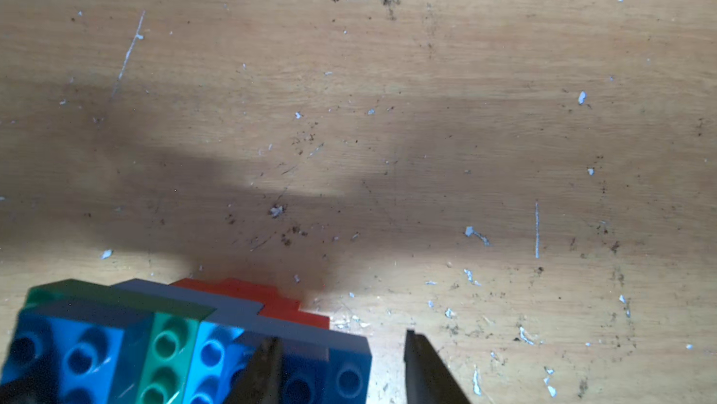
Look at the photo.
gripper aim correction toward the dark blue brick at <302, 390> (millimetres)	9 left, 6 down
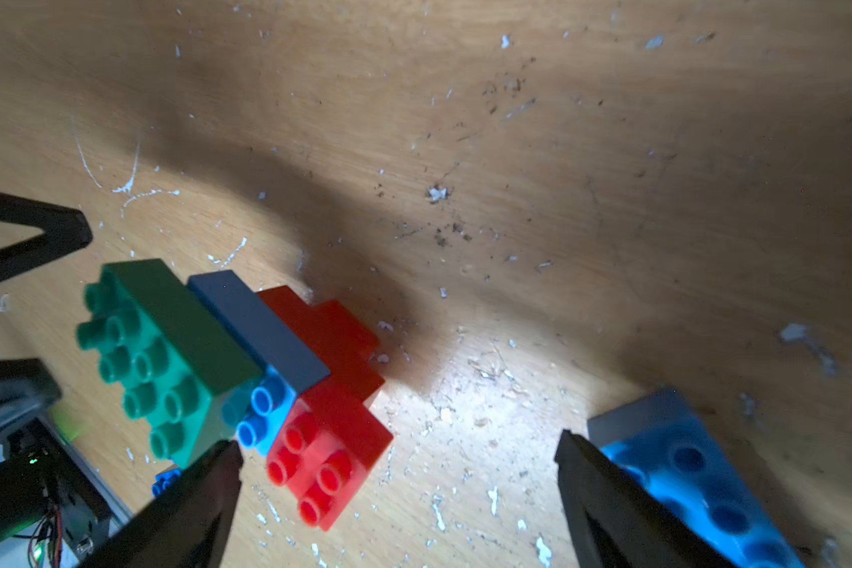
gripper aim correction toward the green block at <226, 362> (millimetres)	50 left, 17 up
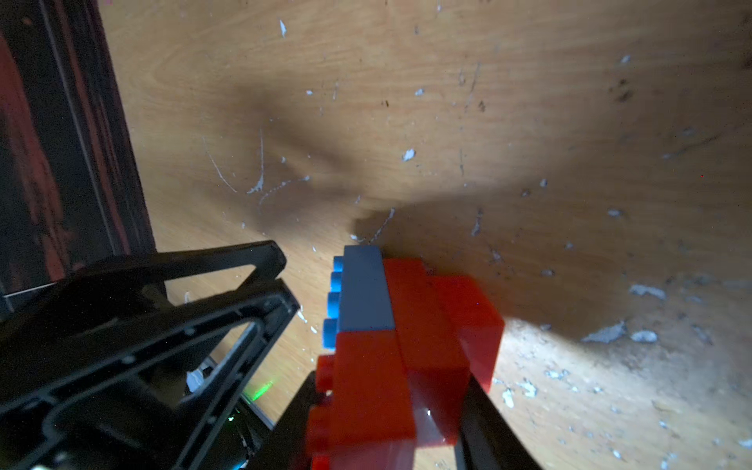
gripper aim correction toward the red-and-blue partial heart at <391, 338> (millimetres)	3 right, 24 up
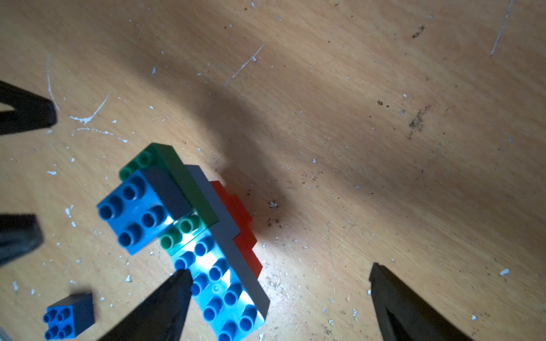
gripper aim correction toward the loose dark blue square brick at <69, 320> (millimetres)	212 left, 130 down
